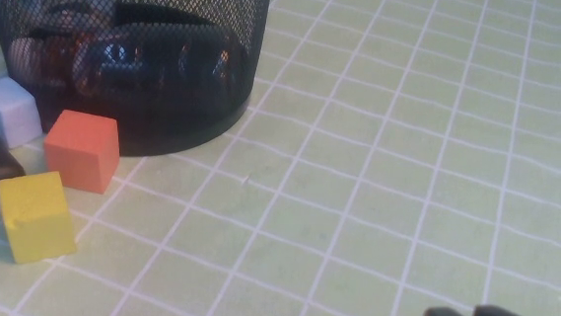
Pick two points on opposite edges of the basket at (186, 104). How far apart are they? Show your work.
True span ≈ 17.7 cm
Opposite edges: (9, 75), (254, 75)
Span in pixels = 254 − 9 = 245 px
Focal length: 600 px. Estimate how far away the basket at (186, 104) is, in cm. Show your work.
Distance = focal length × true span ÷ span in pixels = 600 × 17.7 ÷ 245 = 43.3 cm
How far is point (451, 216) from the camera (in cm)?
41.6
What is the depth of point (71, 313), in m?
0.339
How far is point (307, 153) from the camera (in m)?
0.449
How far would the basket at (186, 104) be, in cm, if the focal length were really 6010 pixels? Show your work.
Distance = focal length × true span ÷ span in pixels = 6010 × 17.7 ÷ 245 = 434.2 cm
